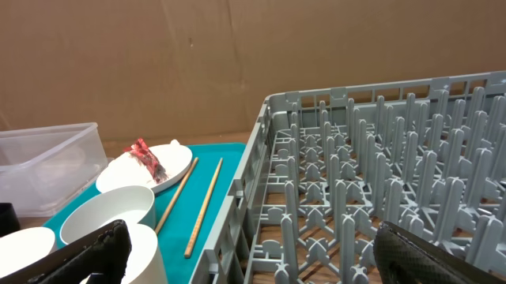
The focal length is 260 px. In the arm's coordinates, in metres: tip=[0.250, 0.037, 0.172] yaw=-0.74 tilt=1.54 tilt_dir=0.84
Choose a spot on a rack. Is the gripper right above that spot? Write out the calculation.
Rack: pixel (379, 181)
Spot straight below the gripper: below the picture
Gap right in the picture ≈ 0.136 m
Gap up in the picture ≈ 0.186 m
Picture right, in the arm's axes = (cos(yaw), sin(yaw)) = (cos(-0.74), sin(-0.74)) = (0.738, -0.674)
Picture up, in the arm's axes = (-sin(yaw), cos(yaw)) = (0.674, 0.738)
Move = gap right × picture right + gap up × picture up = 0.136 × (0.738, -0.674) + 0.186 × (0.674, 0.738) = (0.226, 0.046) m
Goal = tip + move = (0.250, 0.037) + (0.226, 0.046) = (0.476, 0.083) m
Distance to move = √(0.226² + 0.046²) = 0.231 m
Lined up (within 0.02 m)? 0.231 ≥ 0.02, so no
